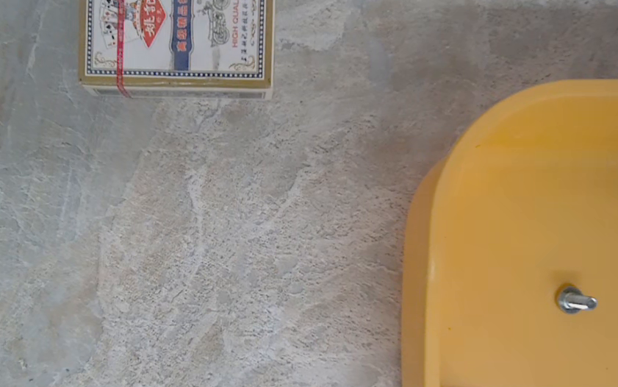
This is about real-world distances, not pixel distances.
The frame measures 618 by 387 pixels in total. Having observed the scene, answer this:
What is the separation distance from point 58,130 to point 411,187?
0.171 m

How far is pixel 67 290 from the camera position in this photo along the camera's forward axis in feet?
0.725

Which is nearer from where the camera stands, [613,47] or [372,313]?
[372,313]

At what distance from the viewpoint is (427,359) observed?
175 mm

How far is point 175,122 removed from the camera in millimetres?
233

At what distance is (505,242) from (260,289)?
0.381 ft

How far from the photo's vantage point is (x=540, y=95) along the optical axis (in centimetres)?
18.6

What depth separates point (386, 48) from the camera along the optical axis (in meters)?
0.248

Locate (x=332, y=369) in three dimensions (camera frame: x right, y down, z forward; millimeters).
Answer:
(10, 80, 235)

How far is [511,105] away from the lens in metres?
0.185

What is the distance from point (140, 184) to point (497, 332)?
7.12 inches

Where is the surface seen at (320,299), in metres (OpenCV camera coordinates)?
(0.004, 0.048, 0.237)

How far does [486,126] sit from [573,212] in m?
0.095

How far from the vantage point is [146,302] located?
0.226 metres

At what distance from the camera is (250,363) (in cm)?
23.0

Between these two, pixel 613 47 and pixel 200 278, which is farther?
pixel 613 47

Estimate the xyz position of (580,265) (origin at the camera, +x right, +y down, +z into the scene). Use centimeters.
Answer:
(12.3, 3.3, 24.9)

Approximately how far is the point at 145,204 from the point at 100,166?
28 mm

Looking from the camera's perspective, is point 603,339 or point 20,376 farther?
point 603,339

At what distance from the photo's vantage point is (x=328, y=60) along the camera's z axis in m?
0.245

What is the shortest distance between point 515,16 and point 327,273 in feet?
0.472
